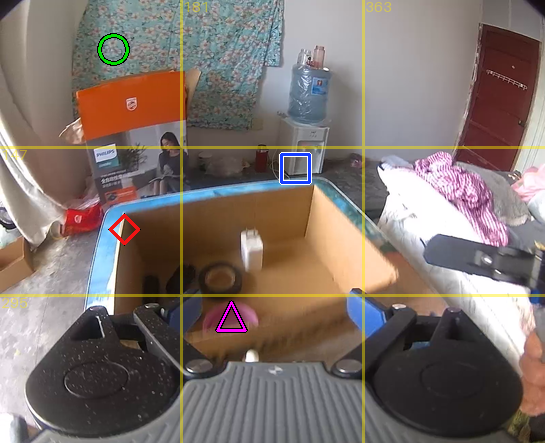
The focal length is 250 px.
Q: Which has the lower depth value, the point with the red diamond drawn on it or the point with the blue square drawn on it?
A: point with the red diamond drawn on it
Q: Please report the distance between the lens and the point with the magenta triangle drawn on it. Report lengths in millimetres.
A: 323
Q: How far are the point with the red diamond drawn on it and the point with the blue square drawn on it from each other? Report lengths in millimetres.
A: 1586
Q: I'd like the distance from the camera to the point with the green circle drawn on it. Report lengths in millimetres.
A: 1028
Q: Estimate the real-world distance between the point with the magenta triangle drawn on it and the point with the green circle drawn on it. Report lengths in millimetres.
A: 1723
